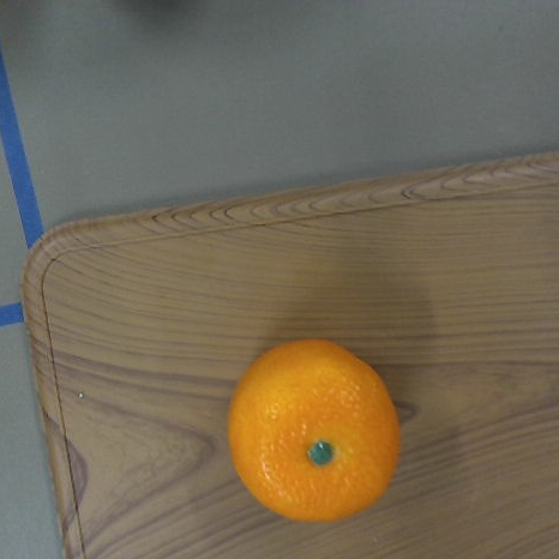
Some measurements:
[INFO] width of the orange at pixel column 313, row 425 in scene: 0.066 m
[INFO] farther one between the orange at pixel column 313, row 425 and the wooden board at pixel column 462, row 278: the wooden board
